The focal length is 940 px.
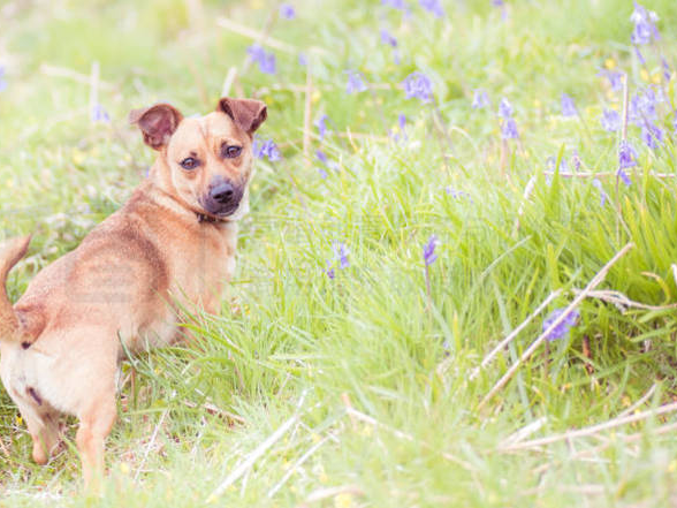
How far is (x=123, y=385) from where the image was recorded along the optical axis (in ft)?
12.0

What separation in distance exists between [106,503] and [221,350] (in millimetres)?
797

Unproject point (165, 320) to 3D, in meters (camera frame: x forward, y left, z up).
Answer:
(3.73, 0.69, -0.27)

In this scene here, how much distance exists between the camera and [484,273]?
3.11 metres

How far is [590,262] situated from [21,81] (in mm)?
5661

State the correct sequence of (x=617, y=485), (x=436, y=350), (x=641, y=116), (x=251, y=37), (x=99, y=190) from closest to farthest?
(x=617, y=485) < (x=436, y=350) < (x=641, y=116) < (x=99, y=190) < (x=251, y=37)

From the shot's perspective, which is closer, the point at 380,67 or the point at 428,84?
the point at 428,84

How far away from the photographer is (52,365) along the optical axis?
3173mm

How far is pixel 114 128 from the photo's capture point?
5.48m

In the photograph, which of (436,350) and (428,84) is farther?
(428,84)

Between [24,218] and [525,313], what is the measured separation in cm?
288

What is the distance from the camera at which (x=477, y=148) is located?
4513 mm

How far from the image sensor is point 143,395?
3.56m

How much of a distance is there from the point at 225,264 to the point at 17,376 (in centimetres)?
110

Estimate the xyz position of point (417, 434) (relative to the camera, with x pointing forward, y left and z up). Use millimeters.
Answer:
(2709, -221, -512)

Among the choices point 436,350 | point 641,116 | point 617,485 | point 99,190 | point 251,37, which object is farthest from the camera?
point 251,37

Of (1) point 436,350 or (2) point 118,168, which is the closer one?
(1) point 436,350

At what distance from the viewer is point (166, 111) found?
162 inches

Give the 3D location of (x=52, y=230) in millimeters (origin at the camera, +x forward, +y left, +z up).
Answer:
(4656, 1446, 117)

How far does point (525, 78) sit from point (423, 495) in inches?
129

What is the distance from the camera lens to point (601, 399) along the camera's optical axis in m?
2.97

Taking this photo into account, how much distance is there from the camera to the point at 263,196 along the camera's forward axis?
16.1ft

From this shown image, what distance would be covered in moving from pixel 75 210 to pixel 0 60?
3.75 m
